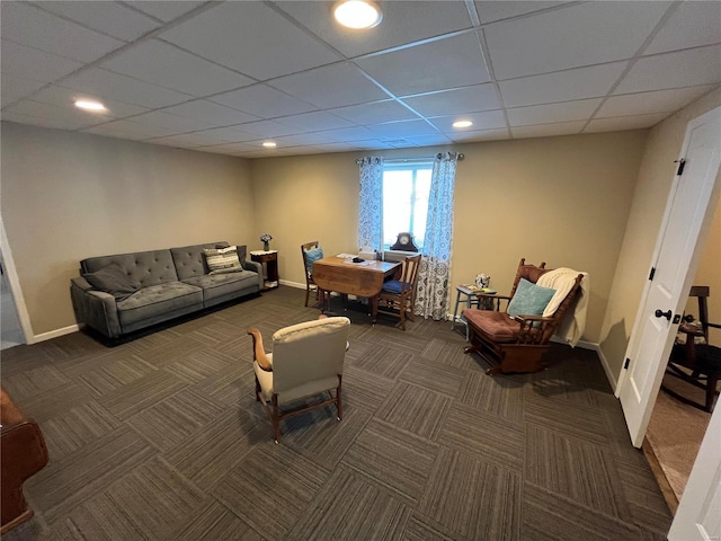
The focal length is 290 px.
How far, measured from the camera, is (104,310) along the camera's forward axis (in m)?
2.94

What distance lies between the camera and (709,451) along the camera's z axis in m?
1.23

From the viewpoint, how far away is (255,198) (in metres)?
5.37

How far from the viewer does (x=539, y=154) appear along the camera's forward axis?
310 cm

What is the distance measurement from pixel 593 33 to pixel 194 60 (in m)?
1.77

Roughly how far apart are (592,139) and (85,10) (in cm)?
378

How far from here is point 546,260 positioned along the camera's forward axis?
325 centimetres

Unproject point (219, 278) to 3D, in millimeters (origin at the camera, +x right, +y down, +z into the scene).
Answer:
(-2029, 121, 4109)

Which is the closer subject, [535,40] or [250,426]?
[535,40]

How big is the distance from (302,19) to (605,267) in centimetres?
350

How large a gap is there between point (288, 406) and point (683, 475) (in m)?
2.56

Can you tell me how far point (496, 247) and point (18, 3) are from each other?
12.6 ft

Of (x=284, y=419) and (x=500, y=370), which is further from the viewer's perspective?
(x=500, y=370)

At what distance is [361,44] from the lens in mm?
1259

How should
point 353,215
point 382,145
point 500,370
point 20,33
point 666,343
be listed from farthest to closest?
point 353,215
point 382,145
point 500,370
point 666,343
point 20,33

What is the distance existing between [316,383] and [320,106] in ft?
6.57

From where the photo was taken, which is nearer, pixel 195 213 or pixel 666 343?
pixel 666 343

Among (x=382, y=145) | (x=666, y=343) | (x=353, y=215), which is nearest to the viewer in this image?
(x=666, y=343)

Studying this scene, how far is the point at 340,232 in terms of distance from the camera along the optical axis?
180 inches

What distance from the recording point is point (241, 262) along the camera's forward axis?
466cm

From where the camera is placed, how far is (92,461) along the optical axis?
1.73 metres

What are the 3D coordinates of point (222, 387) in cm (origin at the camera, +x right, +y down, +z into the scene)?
(-117, 99, 243)

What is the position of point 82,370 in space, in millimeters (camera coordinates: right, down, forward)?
(-2539, 911, 2617)
